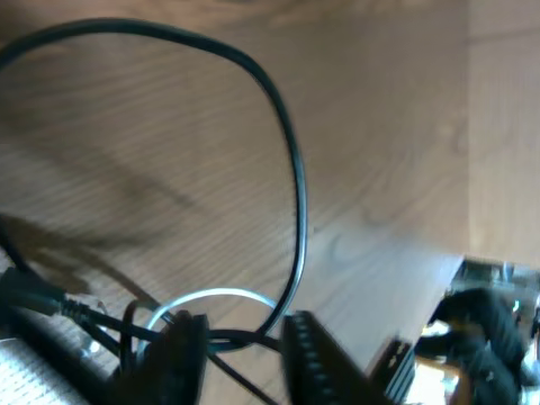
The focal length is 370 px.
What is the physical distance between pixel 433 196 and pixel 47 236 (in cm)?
52.3

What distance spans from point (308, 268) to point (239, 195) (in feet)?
0.35

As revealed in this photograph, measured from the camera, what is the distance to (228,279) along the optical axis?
0.24m

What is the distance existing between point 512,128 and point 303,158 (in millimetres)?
526

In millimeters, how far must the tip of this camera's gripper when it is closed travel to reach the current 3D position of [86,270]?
103

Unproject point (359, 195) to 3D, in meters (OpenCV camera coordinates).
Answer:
(0.087, -0.007, 0.368)

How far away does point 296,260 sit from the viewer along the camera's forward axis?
292mm

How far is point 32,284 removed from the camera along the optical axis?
14.2cm

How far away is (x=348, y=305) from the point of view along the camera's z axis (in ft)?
1.22

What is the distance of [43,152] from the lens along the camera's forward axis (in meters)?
0.14

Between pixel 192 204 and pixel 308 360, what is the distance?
0.14 meters

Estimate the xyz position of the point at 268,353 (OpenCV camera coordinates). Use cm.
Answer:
(-0.2, 11.5, 27.7)

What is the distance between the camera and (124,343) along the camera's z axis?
17.2 centimetres

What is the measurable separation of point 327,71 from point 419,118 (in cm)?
22.2

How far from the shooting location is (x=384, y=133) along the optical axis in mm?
400

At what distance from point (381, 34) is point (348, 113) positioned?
106mm

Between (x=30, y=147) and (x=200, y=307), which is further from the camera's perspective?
(x=200, y=307)

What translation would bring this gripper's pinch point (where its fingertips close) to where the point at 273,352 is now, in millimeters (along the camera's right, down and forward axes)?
(10, 82, 187)

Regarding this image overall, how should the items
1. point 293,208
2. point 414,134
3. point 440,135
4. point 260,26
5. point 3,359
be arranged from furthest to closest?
point 440,135
point 414,134
point 293,208
point 260,26
point 3,359

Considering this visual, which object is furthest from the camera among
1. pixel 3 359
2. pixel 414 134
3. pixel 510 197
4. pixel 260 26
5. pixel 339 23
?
pixel 510 197

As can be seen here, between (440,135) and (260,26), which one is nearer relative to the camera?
(260,26)

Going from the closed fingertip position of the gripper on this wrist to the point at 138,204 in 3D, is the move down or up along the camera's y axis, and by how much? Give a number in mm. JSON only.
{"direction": "up", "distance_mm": 33}

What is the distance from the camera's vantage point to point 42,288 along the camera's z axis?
14.4 cm

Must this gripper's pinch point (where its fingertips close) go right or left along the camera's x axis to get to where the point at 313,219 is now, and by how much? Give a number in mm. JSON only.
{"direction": "right", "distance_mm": 43}

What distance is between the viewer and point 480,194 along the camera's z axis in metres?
0.71

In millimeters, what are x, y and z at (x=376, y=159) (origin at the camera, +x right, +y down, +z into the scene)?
(110, -45, 391)

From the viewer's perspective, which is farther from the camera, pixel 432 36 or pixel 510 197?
pixel 510 197
